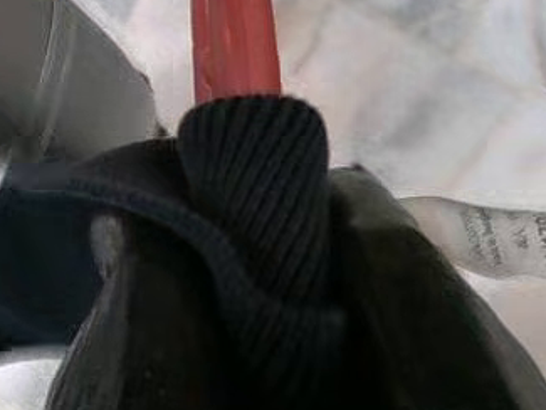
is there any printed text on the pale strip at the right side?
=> yes, there's some small blurry print on it.
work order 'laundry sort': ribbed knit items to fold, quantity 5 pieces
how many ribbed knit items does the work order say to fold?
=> the work order says 5 pieces.
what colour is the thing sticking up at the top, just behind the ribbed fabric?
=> it's red.
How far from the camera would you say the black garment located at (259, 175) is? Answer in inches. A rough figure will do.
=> approximately 3 inches
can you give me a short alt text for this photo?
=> a close-up of dark ribbed fabric between two gripper fingers, with a pale marbled surface behind.
